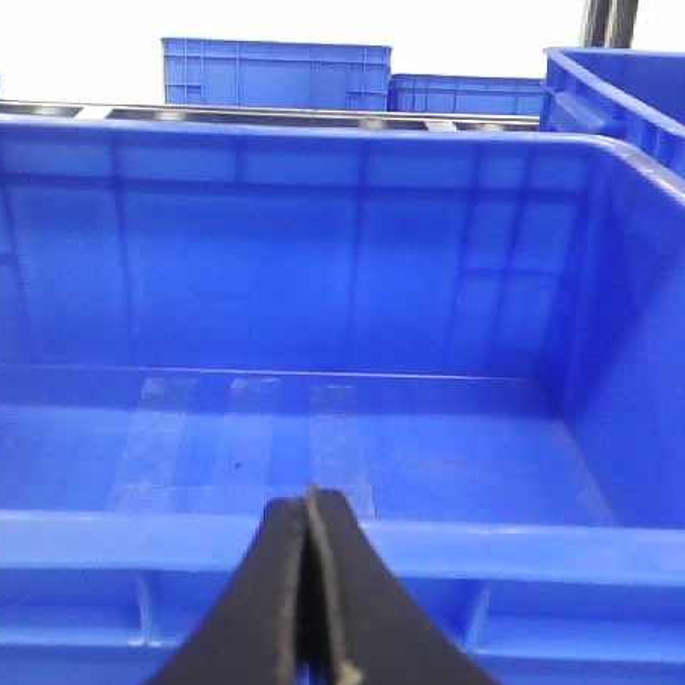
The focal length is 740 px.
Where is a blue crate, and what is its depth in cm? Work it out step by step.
Location: (208, 71)
Opposite edges: (166, 70), (388, 79)
Span in the image = sqrt((388 - 166)^2 + (79 - 70)^2) = 222 px
True span: about 33.9 cm
Depth = focal length * true span / span in the image = 740 * 33.9 / 222 = 113.0 cm
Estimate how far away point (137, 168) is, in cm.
39.9
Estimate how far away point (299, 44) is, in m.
1.12
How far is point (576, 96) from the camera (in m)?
0.59
